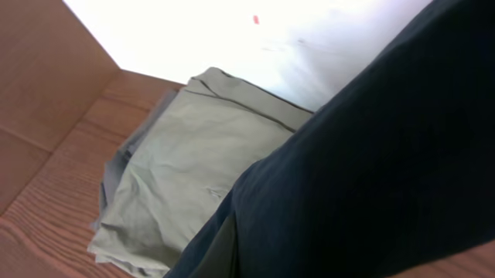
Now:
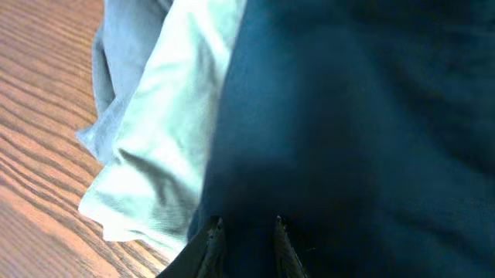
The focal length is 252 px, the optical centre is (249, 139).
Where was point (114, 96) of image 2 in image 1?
[107, 204]
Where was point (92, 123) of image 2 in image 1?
[96, 218]
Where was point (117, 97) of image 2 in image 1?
[107, 205]
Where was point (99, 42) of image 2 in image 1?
[102, 182]
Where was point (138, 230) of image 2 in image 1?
[110, 255]
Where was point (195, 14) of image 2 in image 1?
[132, 174]
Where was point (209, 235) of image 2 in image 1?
on the gripper
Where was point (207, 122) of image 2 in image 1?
[137, 211]
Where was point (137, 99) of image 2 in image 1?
[112, 206]
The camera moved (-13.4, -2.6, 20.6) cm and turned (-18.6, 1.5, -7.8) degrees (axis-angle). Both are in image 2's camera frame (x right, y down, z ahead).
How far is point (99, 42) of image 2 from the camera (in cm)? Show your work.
Match in image 1: (102, 182)
Lens distortion: small
Corrected for the turn = (102, 182) rotated by (18.6, -1.5, 7.8) degrees = (92, 78)
Disparity in y = 78 − 42 = 36 px
Pixels from centre = 78 − 139 = -61 px
Depth = (focal length × move down − pixels from centre × move ahead) ÷ disparity = (252 × (-2.6) − (-61) × 20.6) ÷ 36 = (-655.2 − (-1256.6)) ÷ 36 = 601.4 ÷ 36 = 16.7 cm
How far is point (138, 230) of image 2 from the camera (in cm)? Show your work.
Match in image 1: (110, 255)
Lens distortion: small
Corrected for the turn = (110, 255) rotated by (18.6, -1.5, 7.8) degrees = (104, 149)
Disparity in y = 149 − 230 = -81 px
Pixels from centre = 149 − 139 = 10 px
Depth = (focal length × move down − pixels from centre × move ahead) ÷ disparity = (252 × (-2.6) − 10 × 20.6) ÷ (-81) = (-655.2 − 206) ÷ (-81) = -861.2 ÷ (-81) = 10.6 cm
